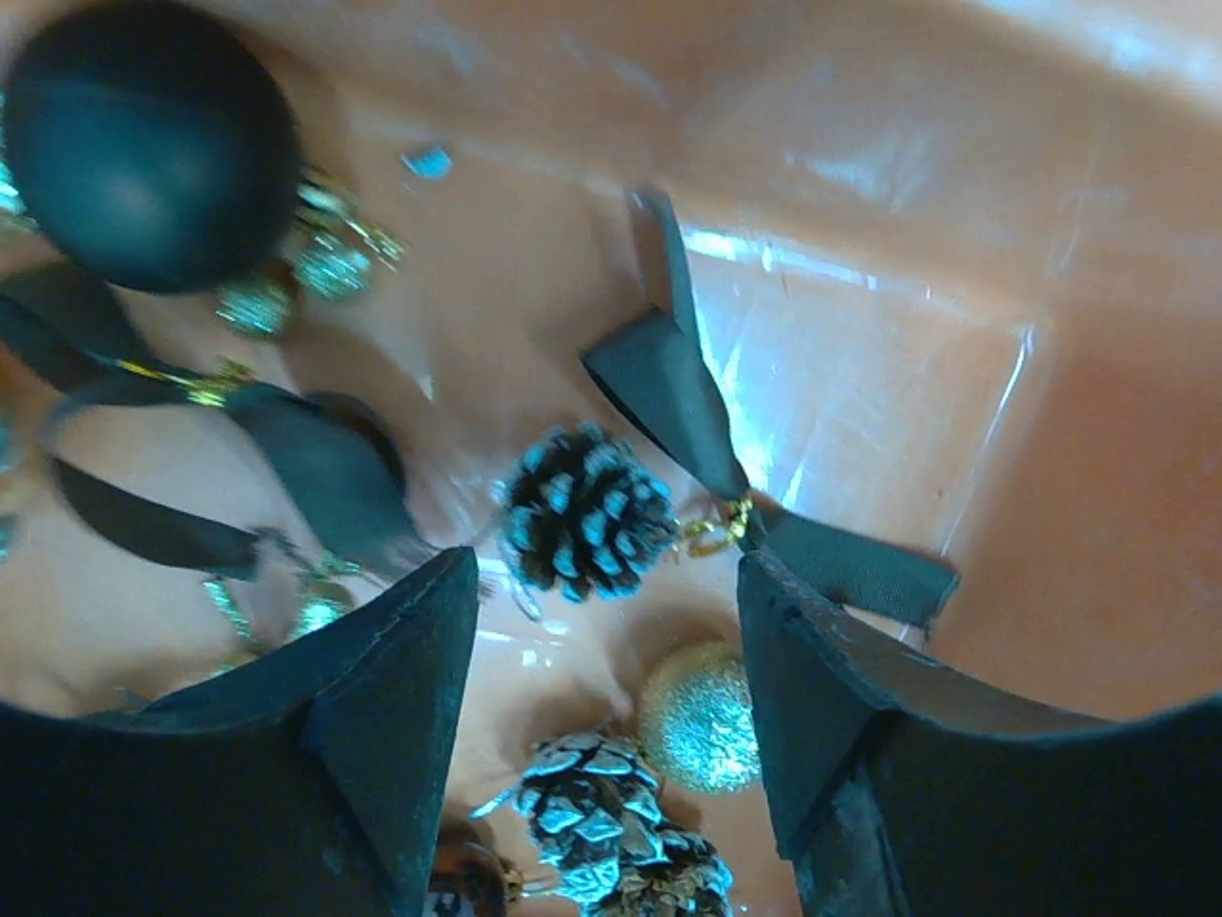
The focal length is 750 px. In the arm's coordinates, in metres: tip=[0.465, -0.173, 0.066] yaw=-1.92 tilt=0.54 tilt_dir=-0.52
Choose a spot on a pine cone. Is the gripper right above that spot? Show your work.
Pine cone: pixel (583, 511)
Going straight down, the gripper lands at: (602, 552)
Gap right in the image ≈ -0.004 m
Gap up in the image ≈ 0.007 m
Image right, in the arm's axes = (cos(yaw), sin(yaw)) = (cos(-1.92), sin(-1.92)) = (-0.342, -0.940)
Image up, in the arm's axes = (-sin(yaw), cos(yaw)) = (0.940, -0.342)
Move = gap right × image right + gap up × image up = -0.004 × (-0.342, -0.940) + 0.007 × (0.940, -0.342) = (0.008, 0.001) m
New position = tip + move = (0.465, -0.173) + (0.008, 0.001) = (0.473, -0.172) m
Length of the move = √(0.008² + 0.001²) = 0.008 m
Lined up (within 0.02 m)? 0.008 < 0.02, so yes
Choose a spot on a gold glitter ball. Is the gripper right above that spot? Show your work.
Gold glitter ball: pixel (699, 715)
Going straight down, the gripper lands at: (602, 552)
Gap right in the image ≈ 0.024 m
Gap up in the image ≈ -0.049 m
Image right, in the arm's axes = (cos(yaw), sin(yaw)) = (cos(-1.92), sin(-1.92)) = (-0.342, -0.940)
Image up, in the arm's axes = (-sin(yaw), cos(yaw)) = (0.940, -0.342)
Move = gap right × image right + gap up × image up = 0.024 × (-0.342, -0.940) + (-0.049) × (0.940, -0.342) = (-0.054, -0.006) m
New position = tip + move = (0.465, -0.173) + (-0.054, -0.006) = (0.411, -0.179) m
Length of the move = √((-0.054)² + (-0.006)²) = 0.054 m
Lined up (within 0.02 m)? 0.054 ≥ 0.02, so no
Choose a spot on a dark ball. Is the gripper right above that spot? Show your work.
Dark ball: pixel (149, 146)
Going straight down, the gripper lands at: (602, 552)
Gap right in the image ≈ -0.071 m
Gap up in the image ≈ 0.075 m
Image right, in the arm's axes = (cos(yaw), sin(yaw)) = (cos(-1.92), sin(-1.92)) = (-0.342, -0.940)
Image up, in the arm's axes = (-sin(yaw), cos(yaw)) = (0.940, -0.342)
Move = gap right × image right + gap up × image up = -0.071 × (-0.342, -0.940) + 0.075 × (0.940, -0.342) = (0.095, 0.041) m
New position = tip + move = (0.465, -0.173) + (0.095, 0.041) = (0.560, -0.132) m
Length of the move = √(0.095² + 0.041²) = 0.103 m
Lined up (within 0.02 m)? 0.103 ≥ 0.02, so no
